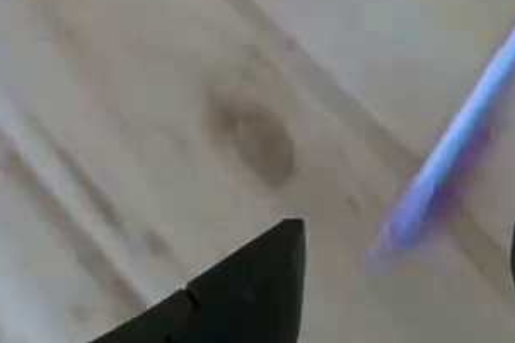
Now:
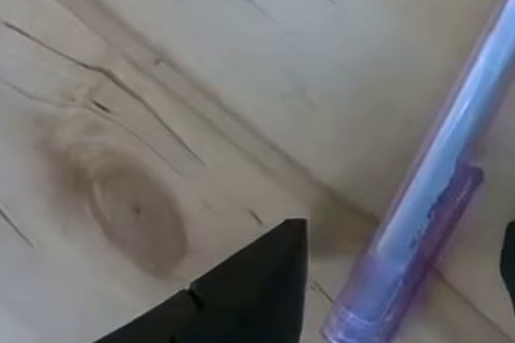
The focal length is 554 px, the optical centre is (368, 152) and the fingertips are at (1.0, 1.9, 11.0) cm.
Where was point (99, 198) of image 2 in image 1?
[240, 133]
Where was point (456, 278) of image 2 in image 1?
[468, 205]
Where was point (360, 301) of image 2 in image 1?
[403, 211]
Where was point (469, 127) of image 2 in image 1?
[485, 108]
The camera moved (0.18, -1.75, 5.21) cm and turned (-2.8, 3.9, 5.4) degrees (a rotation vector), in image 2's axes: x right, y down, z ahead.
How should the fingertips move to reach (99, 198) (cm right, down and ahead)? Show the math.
Match in image 1: (240, 133)
Lens distortion: small
With the camera's turn undone = (240, 133) rotated by (2.8, -3.9, -5.4) degrees = (197, 119)
Disparity in x = 197 - 99 = 98 px
Pixels from centre = 197 - 368 = -171 px
Depth = (focal length · move right - pixels from centre · move ahead) / disparity = (554 · 0.18 - (-171) · 5.21) / 98 = (99.72 - (-890.91)) / 98 = 990.63 / 98 = 10.1 cm
Right of the camera = (x - centre x) · depth / focal length = (99 - 368) · 10.1 / 554 = -4.9 cm
Down from the camera = (y - centre y) · depth / focal length = (198 - 152) · 10.1 / 554 = 0.8 cm
Offset = (right, down, depth) - fingertips = (-4.9, 0.8, 10.1) - (1.0, 1.9, 11.0) = (-5.9, -1.1, -0.9) cm
Between the fingers? no
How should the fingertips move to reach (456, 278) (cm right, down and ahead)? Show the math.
Match in image 1: (468, 205)
Lens distortion: small
With the camera's turn undone = (468, 205) rotated by (2.8, -3.9, -5.4) degrees = (432, 170)
Disparity in y = 170 - 278 = -108 px
Pixels from centre = 170 - 152 = 18 px
Depth = (focal length · move down - pixels from centre · move ahead) / disparity = (554 · (-1.75) - 18 · 5.21) / (-108) = (-969.5 - 93.78) / (-108) = -1063.28 / (-108) = 9.8 cm
Right of the camera = (x - centre x) · depth / focal length = (456 - 368) · 9.8 / 554 = 1.6 cm
Down from the camera = (y - centre y) · depth / focal length = (278 - 152) · 9.8 / 554 = 2.2 cm
Offset = (right, down, depth) - fingertips = (1.6, 2.2, 9.8) - (1.0, 1.9, 11.0) = (0.6, 0.3, -1.2) cm
Between the fingers? yes
